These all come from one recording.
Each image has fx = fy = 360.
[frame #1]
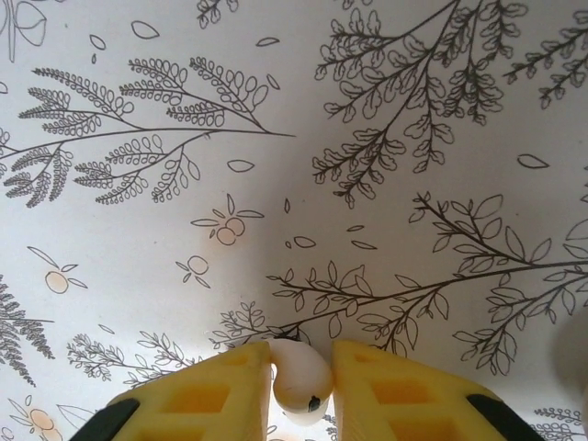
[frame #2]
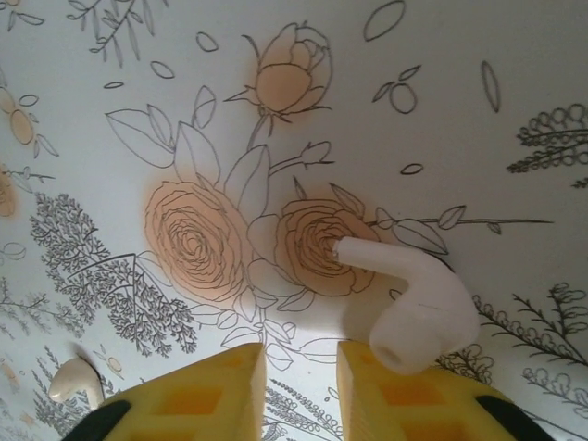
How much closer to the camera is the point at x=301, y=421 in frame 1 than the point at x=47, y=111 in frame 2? 27 millimetres
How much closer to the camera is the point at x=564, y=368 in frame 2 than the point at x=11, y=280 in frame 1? 46 millimetres
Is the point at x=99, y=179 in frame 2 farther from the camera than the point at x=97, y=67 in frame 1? Yes
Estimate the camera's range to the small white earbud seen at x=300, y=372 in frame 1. ~87 millimetres
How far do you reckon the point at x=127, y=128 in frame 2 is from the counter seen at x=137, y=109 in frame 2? ~8 millimetres
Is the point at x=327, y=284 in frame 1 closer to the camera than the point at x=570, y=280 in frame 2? No
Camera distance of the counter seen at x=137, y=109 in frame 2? ~98 millimetres
